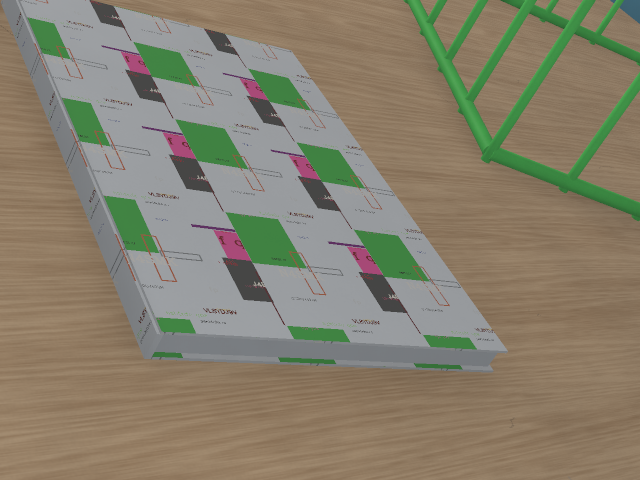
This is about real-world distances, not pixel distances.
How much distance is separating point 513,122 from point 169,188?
0.742 feet

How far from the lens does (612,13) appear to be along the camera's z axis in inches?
32.52

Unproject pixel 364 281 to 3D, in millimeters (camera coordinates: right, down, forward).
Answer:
(15, 14, 361)

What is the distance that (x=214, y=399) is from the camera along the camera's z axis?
29.4cm

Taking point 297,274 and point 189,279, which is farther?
point 297,274

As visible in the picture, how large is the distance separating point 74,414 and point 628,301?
0.959 ft

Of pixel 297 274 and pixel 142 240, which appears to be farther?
pixel 297 274

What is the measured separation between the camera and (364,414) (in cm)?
32.1

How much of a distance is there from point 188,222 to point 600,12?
70.9cm

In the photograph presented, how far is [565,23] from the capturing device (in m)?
0.824

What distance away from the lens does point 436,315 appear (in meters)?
0.366

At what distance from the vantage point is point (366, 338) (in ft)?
1.096

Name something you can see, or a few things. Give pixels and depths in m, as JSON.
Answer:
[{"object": "book", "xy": [237, 200], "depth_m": 0.365}]

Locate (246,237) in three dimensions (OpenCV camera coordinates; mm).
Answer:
(-24, -1, 349)

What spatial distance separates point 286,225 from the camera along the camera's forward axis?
1.204 ft

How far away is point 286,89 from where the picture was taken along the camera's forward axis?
460mm

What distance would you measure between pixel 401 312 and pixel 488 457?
0.184 ft

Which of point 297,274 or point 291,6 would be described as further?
point 291,6
